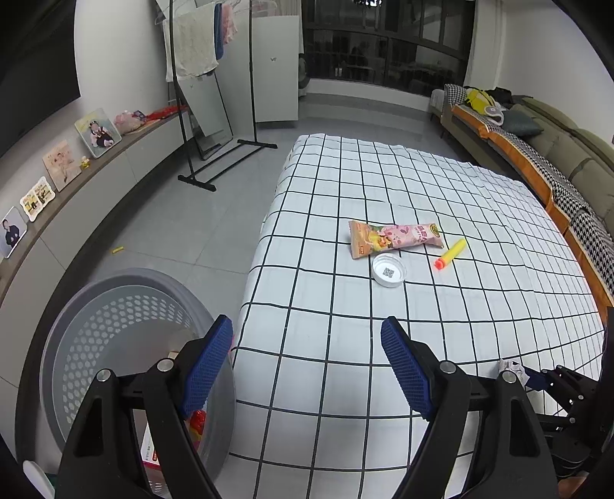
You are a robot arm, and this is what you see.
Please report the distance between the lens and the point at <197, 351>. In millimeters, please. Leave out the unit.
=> 79
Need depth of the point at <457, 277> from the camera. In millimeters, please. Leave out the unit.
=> 247
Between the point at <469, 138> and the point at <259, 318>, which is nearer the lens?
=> point at <259, 318>
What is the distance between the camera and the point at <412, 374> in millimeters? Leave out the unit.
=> 75
